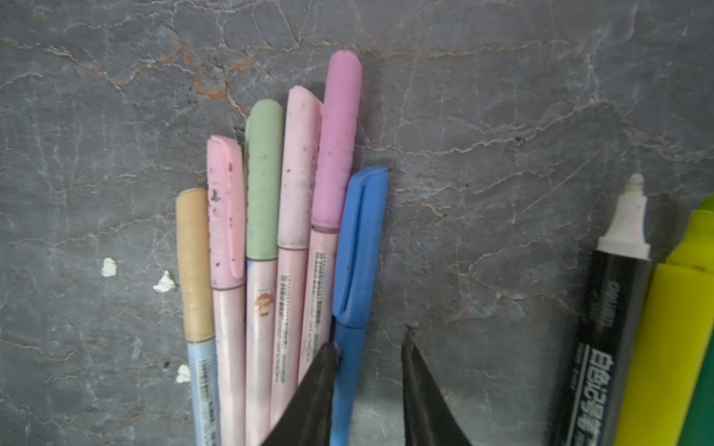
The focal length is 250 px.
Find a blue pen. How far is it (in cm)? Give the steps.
Location: (350, 386)
Endpoints: (333, 303), (370, 308)
Apparent size = √((370 - 333)² + (308 - 303)²) = 37 px
True size ≈ 1.4 cm
Distance = focal length × true size / apparent size = 250 × 1.4 / 37 = 9.5 cm
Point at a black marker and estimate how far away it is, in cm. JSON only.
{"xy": [606, 347], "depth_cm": 8.5}
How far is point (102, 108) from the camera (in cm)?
11.8
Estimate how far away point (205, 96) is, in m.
0.112
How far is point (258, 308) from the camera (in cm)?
10.0
